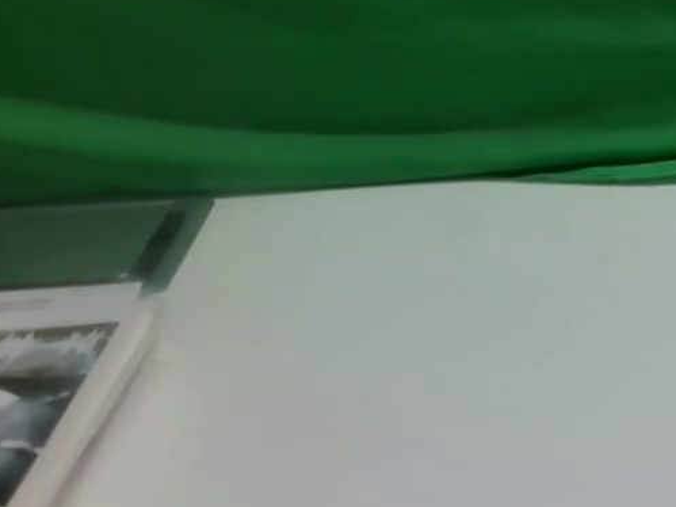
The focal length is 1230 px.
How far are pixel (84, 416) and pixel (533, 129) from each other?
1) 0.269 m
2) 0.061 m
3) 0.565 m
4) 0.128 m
1) 0.269 m

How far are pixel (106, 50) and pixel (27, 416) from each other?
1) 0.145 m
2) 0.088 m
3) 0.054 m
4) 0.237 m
4) 0.237 m

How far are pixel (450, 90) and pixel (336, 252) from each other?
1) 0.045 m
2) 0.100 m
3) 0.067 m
2) 0.100 m

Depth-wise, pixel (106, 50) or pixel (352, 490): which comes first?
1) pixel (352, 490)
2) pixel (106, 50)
1) pixel (352, 490)

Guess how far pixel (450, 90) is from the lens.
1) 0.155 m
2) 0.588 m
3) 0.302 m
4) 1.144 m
2) 0.588 m

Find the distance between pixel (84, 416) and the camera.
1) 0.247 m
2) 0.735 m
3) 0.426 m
3) 0.426 m

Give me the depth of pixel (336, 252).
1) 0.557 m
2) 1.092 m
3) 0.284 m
1) 0.557 m

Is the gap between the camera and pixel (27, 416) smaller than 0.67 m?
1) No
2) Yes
2) Yes

